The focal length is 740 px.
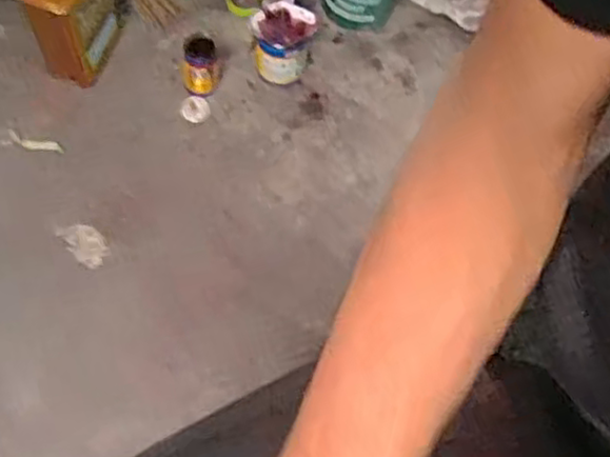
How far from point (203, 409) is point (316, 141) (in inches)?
23.05

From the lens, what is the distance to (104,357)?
1.277 meters

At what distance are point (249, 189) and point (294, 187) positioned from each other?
9.1cm

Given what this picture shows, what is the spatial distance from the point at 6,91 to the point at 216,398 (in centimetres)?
71.7

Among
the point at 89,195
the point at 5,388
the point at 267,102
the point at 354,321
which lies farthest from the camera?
the point at 267,102

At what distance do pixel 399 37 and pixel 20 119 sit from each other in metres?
0.800

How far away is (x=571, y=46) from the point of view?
0.989ft

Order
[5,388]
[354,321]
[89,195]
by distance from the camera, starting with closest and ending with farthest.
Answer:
1. [354,321]
2. [5,388]
3. [89,195]

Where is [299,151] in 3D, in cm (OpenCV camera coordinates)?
(-1.3, -15.9, 151.3)

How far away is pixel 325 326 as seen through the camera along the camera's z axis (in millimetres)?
1357

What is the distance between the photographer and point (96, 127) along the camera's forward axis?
1.445 meters

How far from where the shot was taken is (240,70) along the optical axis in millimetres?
1529

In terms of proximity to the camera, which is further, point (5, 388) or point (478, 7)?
point (478, 7)

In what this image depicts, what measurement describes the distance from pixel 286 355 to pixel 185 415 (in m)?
0.203

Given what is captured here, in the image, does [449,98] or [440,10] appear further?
[440,10]

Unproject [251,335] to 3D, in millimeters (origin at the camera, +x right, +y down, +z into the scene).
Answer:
(-98, 189, 1328)

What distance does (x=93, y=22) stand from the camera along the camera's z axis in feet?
4.482

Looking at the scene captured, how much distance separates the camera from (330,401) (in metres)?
0.336

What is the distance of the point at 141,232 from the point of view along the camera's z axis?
1.386 metres

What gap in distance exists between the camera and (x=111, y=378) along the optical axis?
1263 mm

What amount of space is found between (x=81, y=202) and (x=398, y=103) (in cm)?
67.6

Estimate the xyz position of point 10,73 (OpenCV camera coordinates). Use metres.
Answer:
(-0.587, -0.309, 1.411)
